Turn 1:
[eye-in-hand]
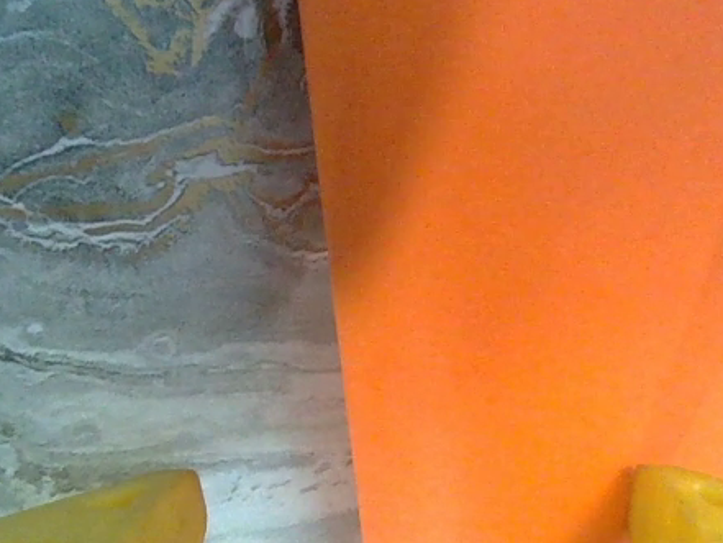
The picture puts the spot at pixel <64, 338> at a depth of 0.09 m.
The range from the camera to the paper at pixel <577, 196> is 0.09 m.
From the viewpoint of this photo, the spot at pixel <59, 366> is 0.09 m away.
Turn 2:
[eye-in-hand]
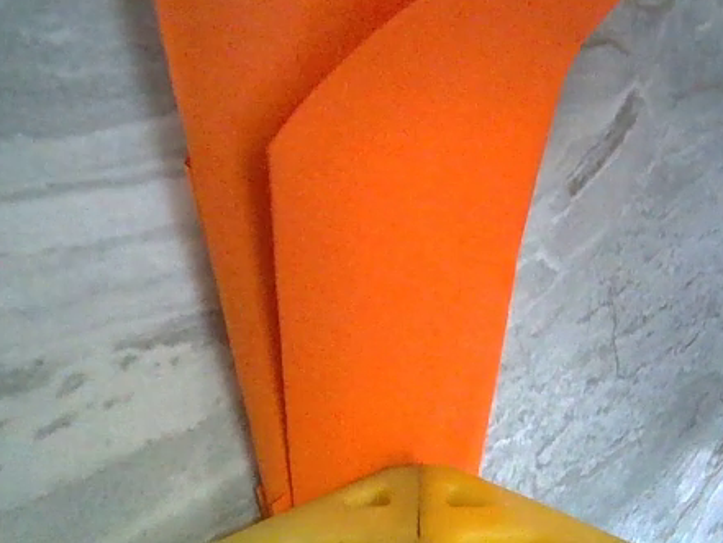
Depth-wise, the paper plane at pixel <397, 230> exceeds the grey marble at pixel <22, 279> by 0.02 m.
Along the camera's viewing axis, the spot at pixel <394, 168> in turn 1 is 0.08 m out.
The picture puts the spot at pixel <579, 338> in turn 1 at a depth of 0.09 m.
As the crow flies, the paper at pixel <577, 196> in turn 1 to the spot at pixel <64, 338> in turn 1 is 0.07 m.
